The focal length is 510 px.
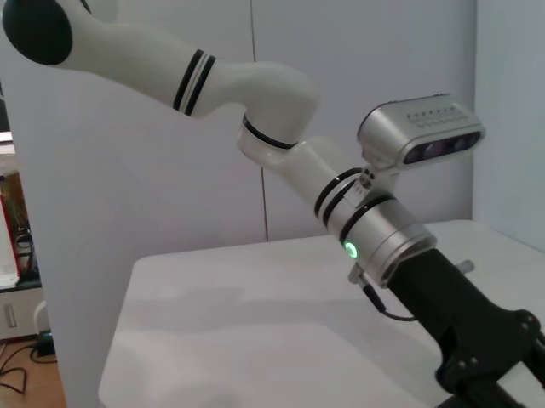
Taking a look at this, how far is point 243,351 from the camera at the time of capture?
544 mm

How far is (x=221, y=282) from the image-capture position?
722 millimetres

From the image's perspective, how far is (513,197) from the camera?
0.84 metres

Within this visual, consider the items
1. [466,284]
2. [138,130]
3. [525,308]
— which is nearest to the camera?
[466,284]

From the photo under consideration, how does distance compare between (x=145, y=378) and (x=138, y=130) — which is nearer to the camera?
(x=145, y=378)

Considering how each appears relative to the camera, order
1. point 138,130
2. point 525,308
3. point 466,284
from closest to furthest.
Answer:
1. point 466,284
2. point 525,308
3. point 138,130

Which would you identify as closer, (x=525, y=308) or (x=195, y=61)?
(x=195, y=61)

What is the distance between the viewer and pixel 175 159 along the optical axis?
855mm

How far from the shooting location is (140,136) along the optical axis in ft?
2.75

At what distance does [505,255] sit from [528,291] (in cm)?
12.9

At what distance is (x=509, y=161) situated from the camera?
0.84 meters

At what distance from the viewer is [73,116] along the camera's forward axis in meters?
0.81

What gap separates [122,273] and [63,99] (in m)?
0.30

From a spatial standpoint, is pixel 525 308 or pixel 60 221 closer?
pixel 525 308

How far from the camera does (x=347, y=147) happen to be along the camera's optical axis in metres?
0.91

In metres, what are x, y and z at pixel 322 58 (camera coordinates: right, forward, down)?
(0.073, 0.862, -0.246)

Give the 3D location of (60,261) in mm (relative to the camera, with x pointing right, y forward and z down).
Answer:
(-362, 867, 94)

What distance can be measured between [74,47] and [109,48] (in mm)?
26

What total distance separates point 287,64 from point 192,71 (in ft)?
1.45

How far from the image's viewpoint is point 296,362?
52.0 cm

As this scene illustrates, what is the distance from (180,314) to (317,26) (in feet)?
1.68

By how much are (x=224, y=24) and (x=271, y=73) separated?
412mm

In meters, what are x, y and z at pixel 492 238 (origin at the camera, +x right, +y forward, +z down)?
(0.354, 0.857, 0.055)
